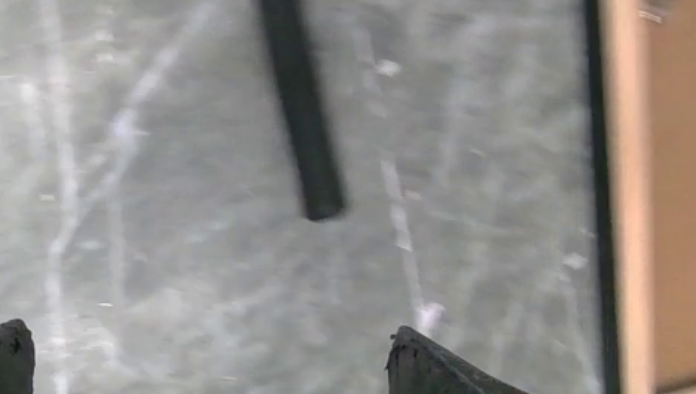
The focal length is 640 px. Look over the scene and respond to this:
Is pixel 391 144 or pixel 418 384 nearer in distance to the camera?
pixel 418 384

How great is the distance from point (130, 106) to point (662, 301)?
28.4 centimetres

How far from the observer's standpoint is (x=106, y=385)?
11.75 inches

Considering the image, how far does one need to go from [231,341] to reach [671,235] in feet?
0.740

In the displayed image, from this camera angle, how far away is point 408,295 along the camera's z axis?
0.331 m

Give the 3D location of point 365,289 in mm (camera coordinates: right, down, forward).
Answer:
(8, 46, 324)

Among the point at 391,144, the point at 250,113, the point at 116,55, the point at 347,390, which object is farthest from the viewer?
the point at 347,390

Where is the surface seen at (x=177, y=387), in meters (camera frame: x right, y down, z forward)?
(-0.085, 0.096, 0.308)

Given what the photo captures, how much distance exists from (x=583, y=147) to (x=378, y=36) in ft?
0.385

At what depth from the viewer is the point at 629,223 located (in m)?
0.336

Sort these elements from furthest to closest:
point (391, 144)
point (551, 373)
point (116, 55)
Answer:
point (551, 373), point (391, 144), point (116, 55)

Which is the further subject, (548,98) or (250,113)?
(548,98)

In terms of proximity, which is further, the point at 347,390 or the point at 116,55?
the point at 347,390

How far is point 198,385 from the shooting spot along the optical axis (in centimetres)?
31.1

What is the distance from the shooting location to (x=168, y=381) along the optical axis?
1.006ft

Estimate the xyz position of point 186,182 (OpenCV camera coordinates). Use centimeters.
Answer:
(-7.4, -0.7, 28.9)

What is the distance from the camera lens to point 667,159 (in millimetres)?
339

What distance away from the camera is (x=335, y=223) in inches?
12.30

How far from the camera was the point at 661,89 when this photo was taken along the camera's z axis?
0.330 metres

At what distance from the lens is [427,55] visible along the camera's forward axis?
0.307 m

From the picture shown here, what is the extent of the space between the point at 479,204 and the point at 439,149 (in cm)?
3.6

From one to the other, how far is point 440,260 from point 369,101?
0.289 feet
